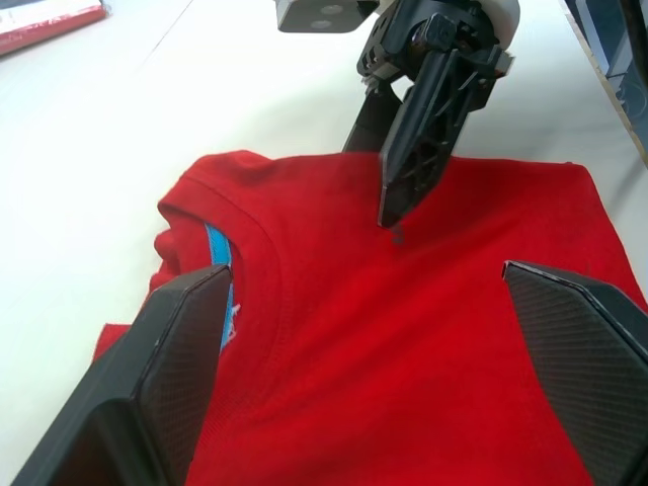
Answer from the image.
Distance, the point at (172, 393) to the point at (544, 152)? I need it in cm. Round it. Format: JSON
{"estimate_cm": 24}
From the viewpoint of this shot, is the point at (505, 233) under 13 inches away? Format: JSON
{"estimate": true}
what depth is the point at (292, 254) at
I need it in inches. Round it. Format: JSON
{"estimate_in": 8}
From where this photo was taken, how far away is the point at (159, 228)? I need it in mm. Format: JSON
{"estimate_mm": 259}
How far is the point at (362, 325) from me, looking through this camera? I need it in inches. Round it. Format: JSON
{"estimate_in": 7}
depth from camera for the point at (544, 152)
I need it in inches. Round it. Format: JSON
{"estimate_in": 9}
